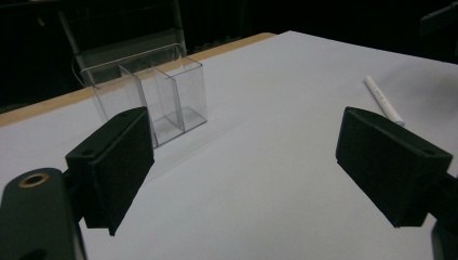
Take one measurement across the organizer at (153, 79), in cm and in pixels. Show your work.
Actual span ≈ 12.4 cm
Opposite edges: (103, 112), (203, 84)
Apparent span = √((203 - 103)² + (112 - 84)²) = 104 px
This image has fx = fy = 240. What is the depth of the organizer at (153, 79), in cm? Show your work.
Distance from the camera = focal length · actual span / apparent span = 240 · 12.4 / 104 = 28.6 cm
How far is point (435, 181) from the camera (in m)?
0.07
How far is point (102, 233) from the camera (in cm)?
21.5
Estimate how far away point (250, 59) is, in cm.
55.6
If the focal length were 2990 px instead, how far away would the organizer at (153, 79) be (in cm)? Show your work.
Distance from the camera = focal length · actual span / apparent span = 2990 · 12.4 / 104 = 356.5 cm
